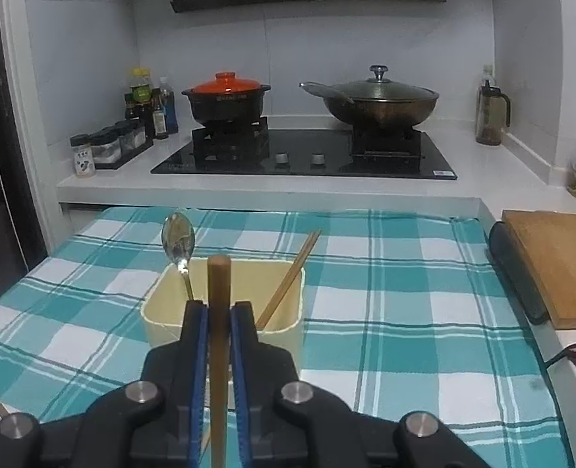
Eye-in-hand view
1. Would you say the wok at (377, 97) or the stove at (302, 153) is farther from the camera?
The stove
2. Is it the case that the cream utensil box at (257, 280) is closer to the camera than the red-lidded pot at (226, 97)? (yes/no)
Yes
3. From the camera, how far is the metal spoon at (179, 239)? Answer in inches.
18.1 inches
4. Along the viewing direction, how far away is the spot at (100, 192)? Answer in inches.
36.2 inches
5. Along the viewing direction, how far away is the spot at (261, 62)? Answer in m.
1.279 metres
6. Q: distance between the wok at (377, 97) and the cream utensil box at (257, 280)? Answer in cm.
62.5 centimetres
